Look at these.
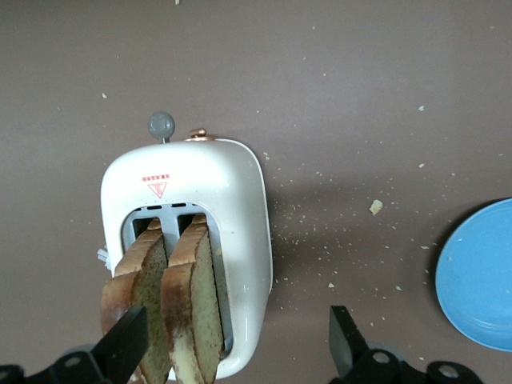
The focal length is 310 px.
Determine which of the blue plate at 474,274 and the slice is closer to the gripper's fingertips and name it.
slice
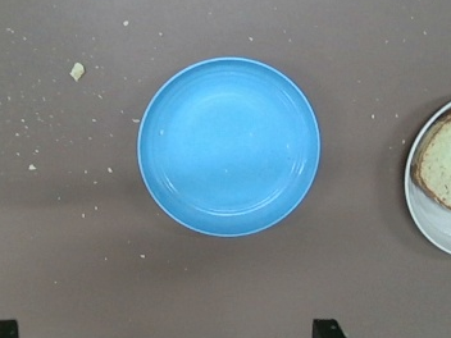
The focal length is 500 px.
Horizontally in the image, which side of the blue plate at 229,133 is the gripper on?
left
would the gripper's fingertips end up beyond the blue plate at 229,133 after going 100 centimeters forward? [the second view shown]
Yes.
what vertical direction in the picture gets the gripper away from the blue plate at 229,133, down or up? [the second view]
down
